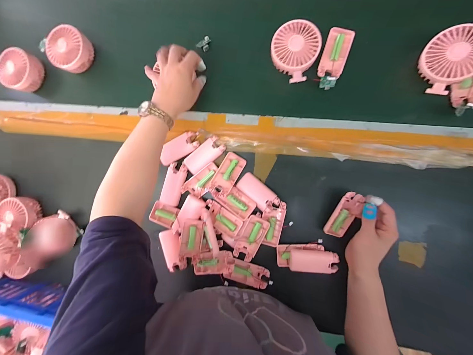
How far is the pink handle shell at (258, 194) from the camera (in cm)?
42.8
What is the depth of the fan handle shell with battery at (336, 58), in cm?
39.4
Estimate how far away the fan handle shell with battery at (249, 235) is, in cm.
42.1
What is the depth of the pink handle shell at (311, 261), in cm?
40.9
